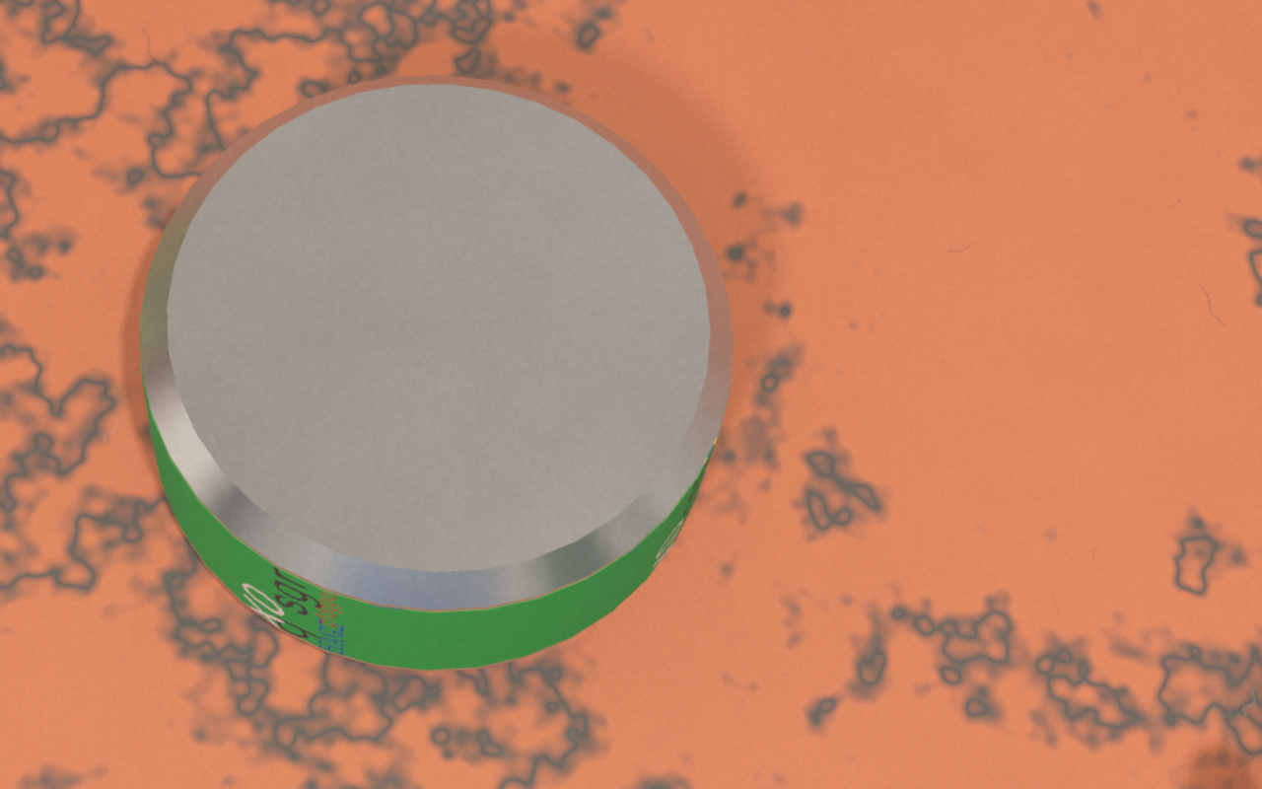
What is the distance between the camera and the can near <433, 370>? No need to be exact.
About 35 centimetres
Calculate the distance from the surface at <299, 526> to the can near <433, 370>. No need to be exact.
About 3 centimetres
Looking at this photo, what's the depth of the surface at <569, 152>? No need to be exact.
About 37 centimetres
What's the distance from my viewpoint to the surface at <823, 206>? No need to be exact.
About 41 centimetres
